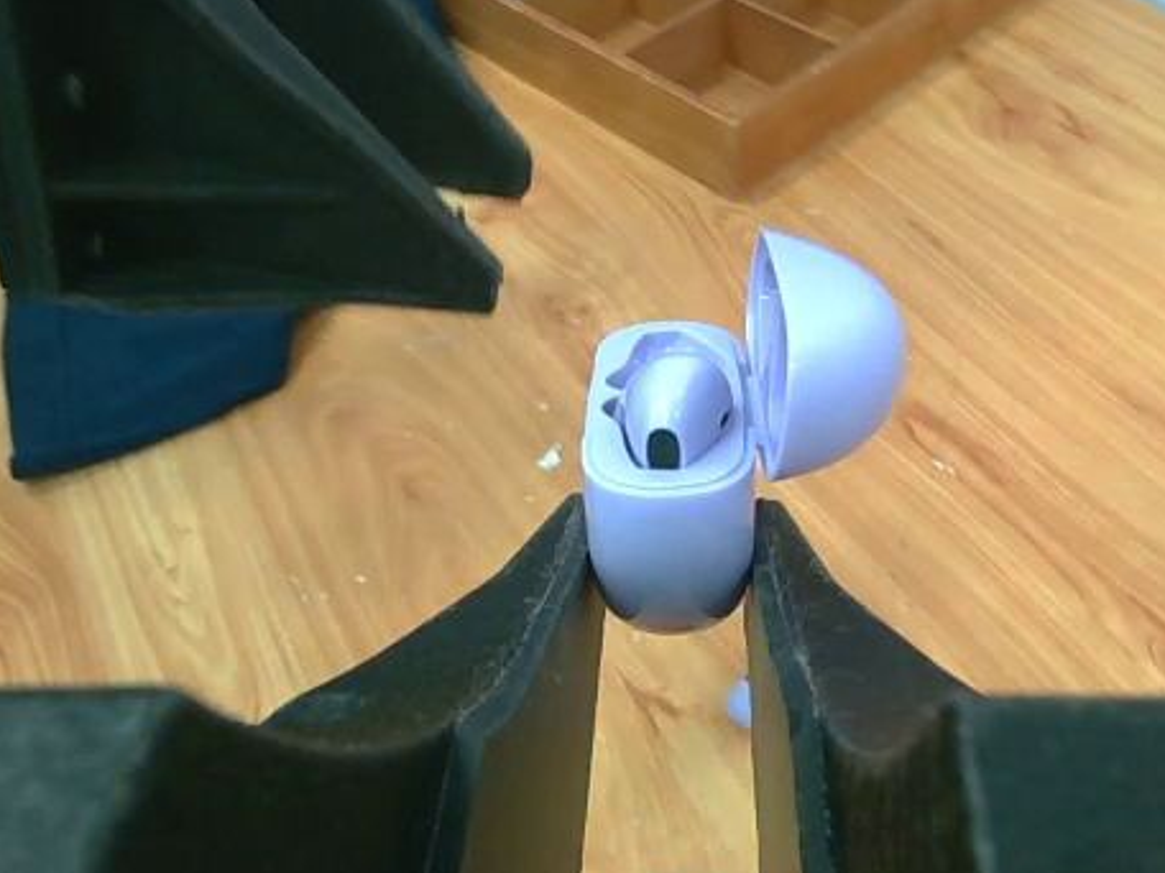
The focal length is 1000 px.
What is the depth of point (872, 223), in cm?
49.8
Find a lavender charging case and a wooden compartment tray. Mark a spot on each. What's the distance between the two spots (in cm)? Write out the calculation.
Lavender charging case: pixel (816, 373), depth ≈ 10.8 cm
Wooden compartment tray: pixel (724, 80), depth ≈ 57.6 cm
Difference across the image ≈ 18.0 cm
Depth difference = 57.6 − 10.8 = 46.8 cm
Straight-line distance = √(difference across the image² + depth difference²) = √(18.0² + 46.8²) = 50.1 cm
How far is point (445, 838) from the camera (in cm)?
6.1
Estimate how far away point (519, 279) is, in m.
0.479
